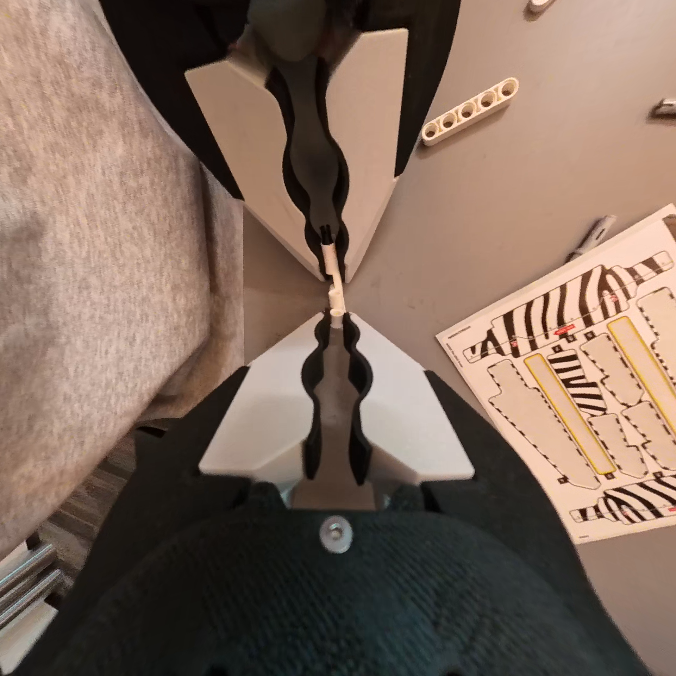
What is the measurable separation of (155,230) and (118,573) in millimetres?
166

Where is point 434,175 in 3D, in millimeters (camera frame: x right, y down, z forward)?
(48, -81, 141)

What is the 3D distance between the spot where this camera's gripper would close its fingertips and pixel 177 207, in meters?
0.111

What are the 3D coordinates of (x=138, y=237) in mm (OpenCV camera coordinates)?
(-112, -56, 159)

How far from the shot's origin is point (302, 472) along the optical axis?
0.072m

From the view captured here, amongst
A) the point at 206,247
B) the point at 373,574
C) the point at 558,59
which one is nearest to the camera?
the point at 373,574

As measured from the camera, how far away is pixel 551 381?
0.145m

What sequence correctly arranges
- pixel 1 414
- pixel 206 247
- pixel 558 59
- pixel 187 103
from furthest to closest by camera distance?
pixel 206 247 → pixel 1 414 → pixel 558 59 → pixel 187 103

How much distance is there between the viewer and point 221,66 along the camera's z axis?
81 mm

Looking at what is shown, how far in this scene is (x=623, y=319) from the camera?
0.421 feet

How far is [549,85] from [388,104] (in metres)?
0.084

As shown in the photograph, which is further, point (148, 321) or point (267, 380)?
point (148, 321)

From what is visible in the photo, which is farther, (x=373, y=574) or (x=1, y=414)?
(x=1, y=414)

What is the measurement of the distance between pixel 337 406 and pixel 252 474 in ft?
0.427

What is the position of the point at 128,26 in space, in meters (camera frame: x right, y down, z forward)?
(-0.054, -0.081, 0.073)

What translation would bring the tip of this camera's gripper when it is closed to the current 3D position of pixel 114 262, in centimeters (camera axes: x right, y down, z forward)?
(-12.6, -2.8, 0.7)

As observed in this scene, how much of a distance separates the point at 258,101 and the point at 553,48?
0.125 metres

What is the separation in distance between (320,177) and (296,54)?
60 mm

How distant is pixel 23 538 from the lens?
6.57 inches

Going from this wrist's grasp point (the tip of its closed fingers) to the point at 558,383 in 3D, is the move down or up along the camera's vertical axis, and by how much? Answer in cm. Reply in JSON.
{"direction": "down", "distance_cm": 3.8}

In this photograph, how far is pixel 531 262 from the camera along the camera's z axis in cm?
13.7

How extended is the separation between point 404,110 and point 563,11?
0.090 meters

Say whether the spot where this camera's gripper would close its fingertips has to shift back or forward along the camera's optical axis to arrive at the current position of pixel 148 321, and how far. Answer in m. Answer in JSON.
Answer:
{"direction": "forward", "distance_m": 0.023}

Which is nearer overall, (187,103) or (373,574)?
(373,574)

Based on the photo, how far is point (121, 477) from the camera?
5.575ft

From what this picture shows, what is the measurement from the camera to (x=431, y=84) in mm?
88

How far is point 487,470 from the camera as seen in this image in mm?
64
